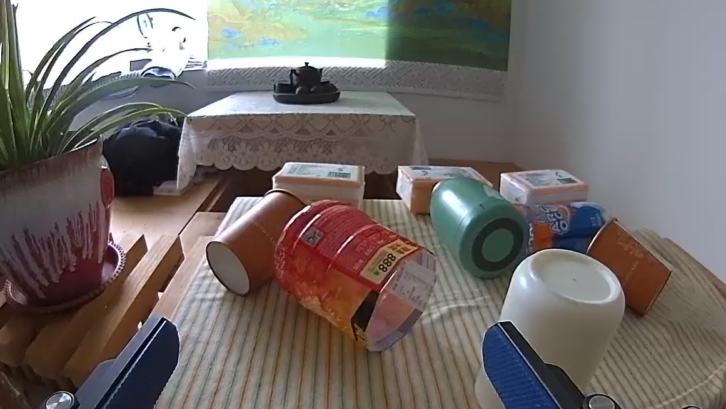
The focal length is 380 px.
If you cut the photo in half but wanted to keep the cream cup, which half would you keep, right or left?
right
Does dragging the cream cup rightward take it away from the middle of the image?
yes
